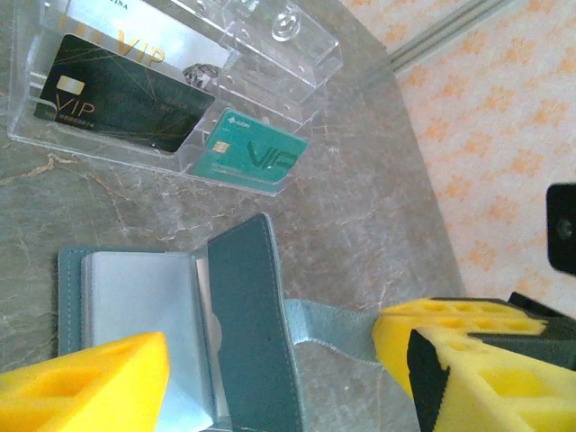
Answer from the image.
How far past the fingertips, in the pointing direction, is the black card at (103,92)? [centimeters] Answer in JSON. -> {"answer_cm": 13.1}
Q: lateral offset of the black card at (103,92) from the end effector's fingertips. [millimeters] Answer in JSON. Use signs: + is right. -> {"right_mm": -101}
